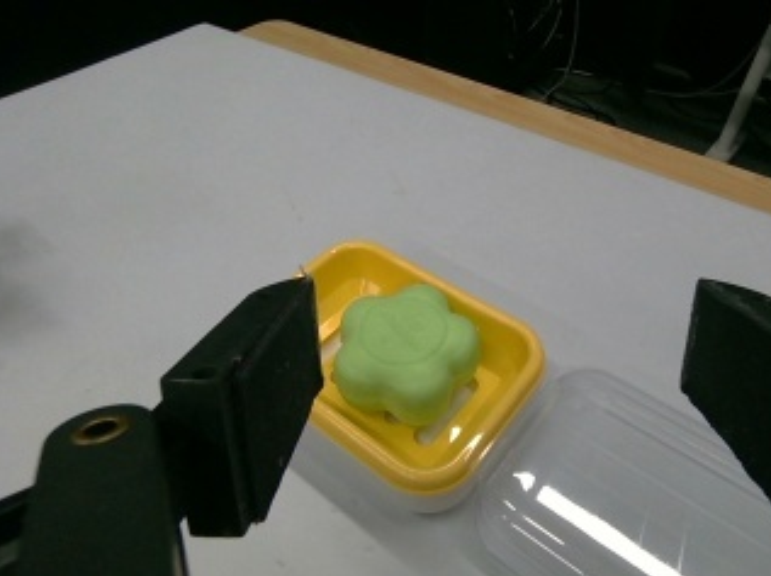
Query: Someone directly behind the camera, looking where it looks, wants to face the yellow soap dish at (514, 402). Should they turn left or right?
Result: Right
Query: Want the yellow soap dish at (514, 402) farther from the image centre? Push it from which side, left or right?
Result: Left
